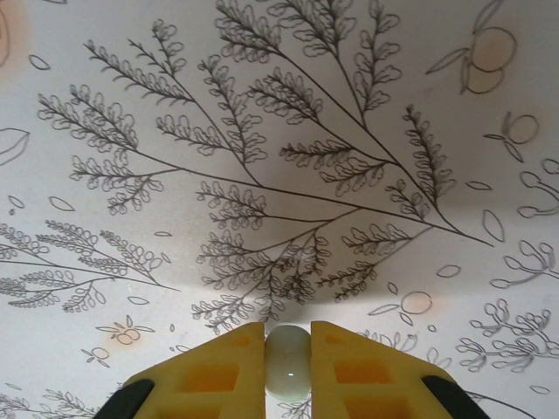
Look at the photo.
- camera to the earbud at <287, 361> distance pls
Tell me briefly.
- The range from the camera to the earbud at <287, 361> is 8.8cm.
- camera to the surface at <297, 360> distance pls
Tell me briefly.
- The range from the camera to the surface at <297, 360> is 8.8cm.
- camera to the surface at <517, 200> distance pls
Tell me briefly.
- The range from the camera to the surface at <517, 200> is 8.7cm.
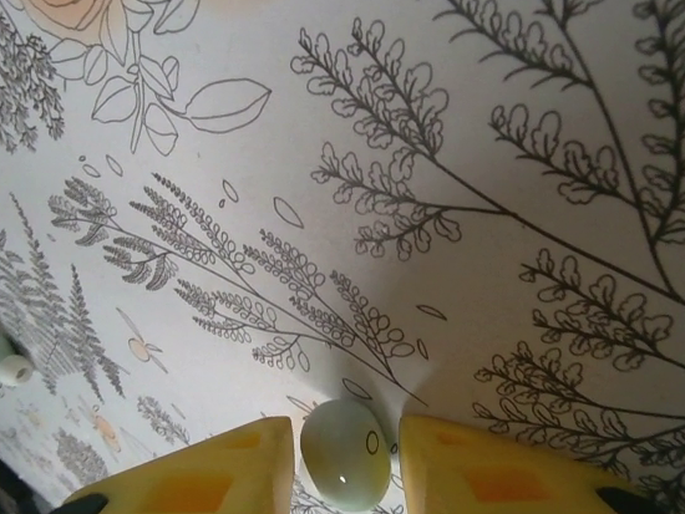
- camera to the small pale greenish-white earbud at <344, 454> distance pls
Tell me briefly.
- The range from the camera to the small pale greenish-white earbud at <344, 454> is 8.9cm.
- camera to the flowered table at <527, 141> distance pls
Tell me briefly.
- The range from the camera to the flowered table at <527, 141> is 5.8cm.
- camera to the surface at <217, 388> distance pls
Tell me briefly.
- The range from the camera to the surface at <217, 388> is 12.4cm.
